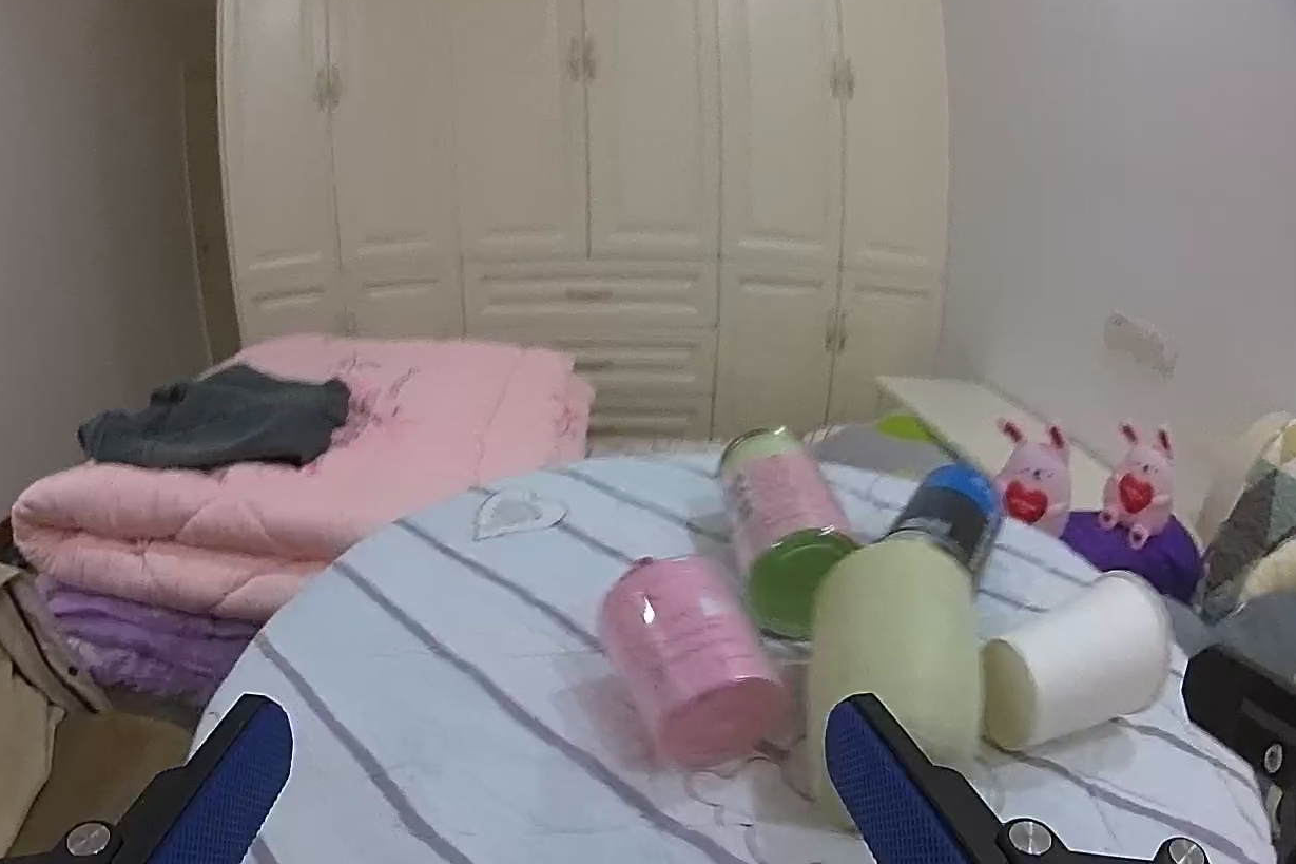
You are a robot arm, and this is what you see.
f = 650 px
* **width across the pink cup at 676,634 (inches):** 2.1
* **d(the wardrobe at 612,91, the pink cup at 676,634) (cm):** 187.0
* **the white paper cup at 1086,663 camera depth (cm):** 20.1
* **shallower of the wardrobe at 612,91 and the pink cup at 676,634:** pink cup
